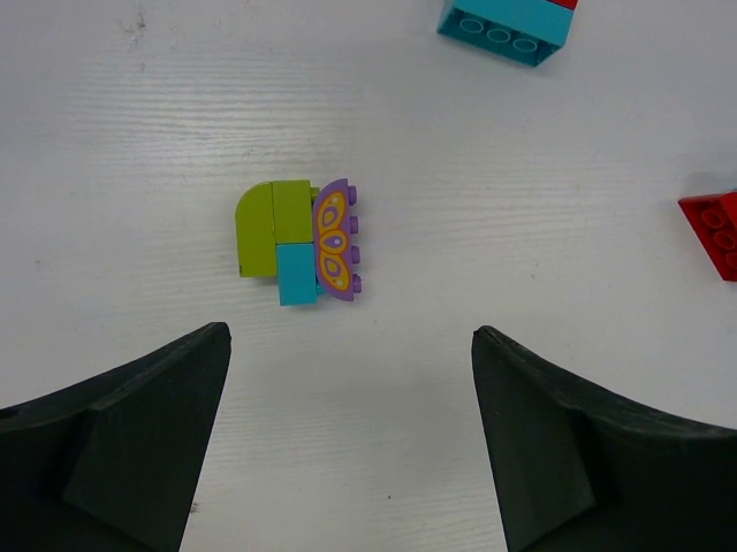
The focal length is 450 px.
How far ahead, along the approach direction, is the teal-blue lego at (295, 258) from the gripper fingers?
About 7 cm.
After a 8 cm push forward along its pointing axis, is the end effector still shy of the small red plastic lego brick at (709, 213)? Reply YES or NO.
YES.
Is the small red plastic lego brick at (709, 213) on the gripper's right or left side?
Should be right.
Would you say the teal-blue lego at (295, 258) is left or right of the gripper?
left
